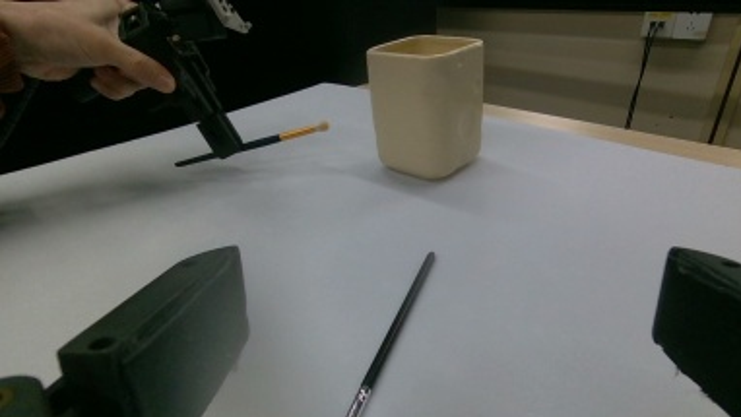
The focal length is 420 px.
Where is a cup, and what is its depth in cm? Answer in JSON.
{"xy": [423, 66], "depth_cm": 32.5}
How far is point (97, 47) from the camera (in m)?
0.328
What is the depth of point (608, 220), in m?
0.314
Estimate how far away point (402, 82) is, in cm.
34.3
